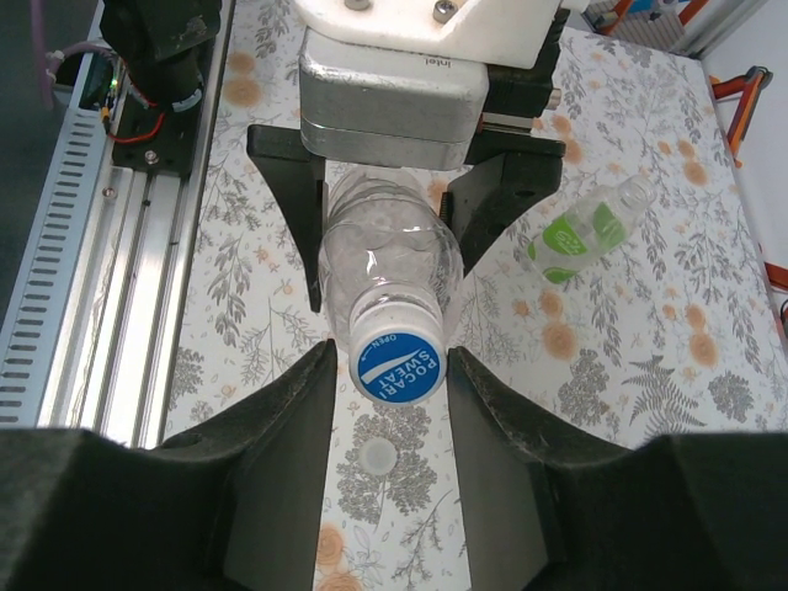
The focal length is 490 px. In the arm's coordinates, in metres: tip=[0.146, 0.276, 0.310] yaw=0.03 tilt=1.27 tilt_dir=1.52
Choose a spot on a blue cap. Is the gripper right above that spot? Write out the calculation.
Blue cap: pixel (397, 357)
Where the gripper would land: (390, 355)
Error right in the picture ≈ 0.000 m
Error up in the picture ≈ -0.003 m
Picture right, in the arm's axes = (cos(yaw), sin(yaw)) = (cos(0.03), sin(0.03)) = (1.000, 0.030)
Picture up, in the arm's axes = (-sin(yaw), cos(yaw)) = (-0.030, 1.000)
Move = error right × picture right + error up × picture up = 0.000 × (1.000, 0.030) + (-0.003) × (-0.030, 1.000) = (0.000, -0.003) m
New position = tip + move = (0.146, 0.276) + (0.000, -0.003) = (0.146, 0.273) m
Length of the move = √(0.000² + (-0.003)²) = 0.003 m
Lined up (within 0.02 m)? 0.003 < 0.02, so yes
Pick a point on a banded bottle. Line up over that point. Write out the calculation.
Banded bottle: pixel (579, 235)
Where the gripper would land: (390, 355)
Error right in the picture ≈ 0.234 m
Error up in the picture ≈ 0.184 m
Picture right, in the arm's axes = (cos(yaw), sin(yaw)) = (cos(0.03), sin(0.03)) = (1.000, 0.030)
Picture up, in the arm's axes = (-sin(yaw), cos(yaw)) = (-0.030, 1.000)
Move = error right × picture right + error up × picture up = 0.234 × (1.000, 0.030) + 0.184 × (-0.030, 1.000) = (0.228, 0.191) m
New position = tip + move = (0.146, 0.276) + (0.228, 0.191) = (0.374, 0.467) m
Length of the move = √(0.228² + 0.191²) = 0.297 m
Already lined up (within 0.02 m)? 0.297 ≥ 0.02, so no
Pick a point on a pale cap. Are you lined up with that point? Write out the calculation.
Pale cap: pixel (378, 459)
Where the gripper would land: (390, 355)
Error right in the picture ≈ 0.068 m (as if seen from straight overhead; perspective puts the point's pixel left of the landing spot)
Error up in the picture ≈ -0.014 m
Picture right, in the arm's axes = (cos(yaw), sin(yaw)) = (cos(0.03), sin(0.03)) = (1.000, 0.030)
Picture up, in the arm's axes = (-sin(yaw), cos(yaw)) = (-0.030, 1.000)
Move = error right × picture right + error up × picture up = 0.068 × (1.000, 0.030) + (-0.014) × (-0.030, 1.000) = (0.068, -0.012) m
New position = tip + move = (0.146, 0.276) + (0.068, -0.012) = (0.214, 0.264) m
Length of the move = √(0.068² + (-0.012)²) = 0.069 m
Lined up (within 0.02 m)? 0.069 ≥ 0.02, so no
